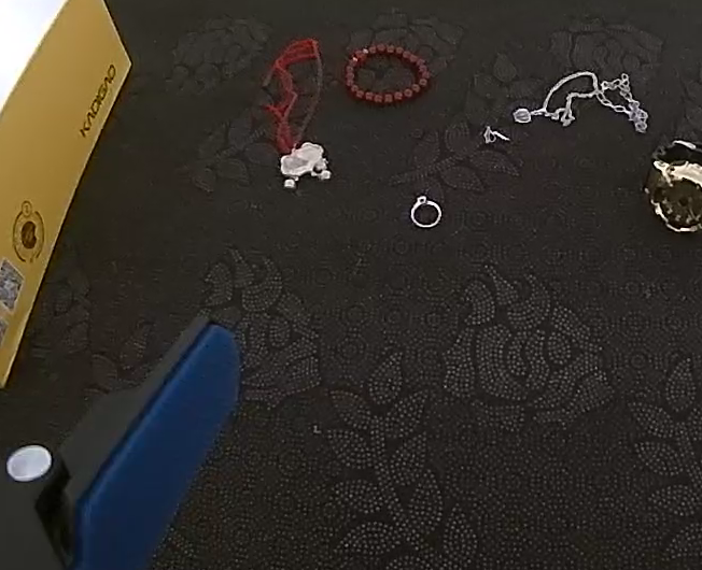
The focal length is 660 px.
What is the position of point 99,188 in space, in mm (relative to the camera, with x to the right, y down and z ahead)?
(-198, -65, 488)

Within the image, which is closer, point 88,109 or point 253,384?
point 253,384

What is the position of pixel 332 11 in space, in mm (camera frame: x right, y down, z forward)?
(-23, -236, 546)

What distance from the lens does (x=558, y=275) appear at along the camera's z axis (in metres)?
0.389

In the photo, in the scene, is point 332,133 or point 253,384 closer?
point 253,384

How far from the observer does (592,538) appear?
0.310m

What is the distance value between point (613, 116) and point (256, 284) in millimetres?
277

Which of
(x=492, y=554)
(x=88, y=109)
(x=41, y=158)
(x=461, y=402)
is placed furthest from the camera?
(x=88, y=109)

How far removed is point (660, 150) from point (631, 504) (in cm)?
24.7

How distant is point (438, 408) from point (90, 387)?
0.222 metres

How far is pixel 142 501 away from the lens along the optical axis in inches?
3.54

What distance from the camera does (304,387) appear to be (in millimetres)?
386

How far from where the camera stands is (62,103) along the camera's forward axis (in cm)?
45.8

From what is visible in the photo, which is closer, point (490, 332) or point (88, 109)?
point (490, 332)

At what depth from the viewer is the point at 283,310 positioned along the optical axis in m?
0.412

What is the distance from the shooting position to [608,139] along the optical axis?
0.430 metres

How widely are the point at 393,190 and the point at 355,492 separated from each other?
0.658ft

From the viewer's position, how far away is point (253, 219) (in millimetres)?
450

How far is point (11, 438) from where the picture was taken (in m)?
0.397

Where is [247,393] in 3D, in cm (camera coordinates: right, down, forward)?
(-6.3, 6.5, 39.0)

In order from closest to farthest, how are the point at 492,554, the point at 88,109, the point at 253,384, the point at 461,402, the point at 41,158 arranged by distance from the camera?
the point at 492,554
the point at 461,402
the point at 253,384
the point at 41,158
the point at 88,109

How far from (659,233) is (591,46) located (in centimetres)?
18.2

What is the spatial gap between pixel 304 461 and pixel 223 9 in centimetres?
41.9
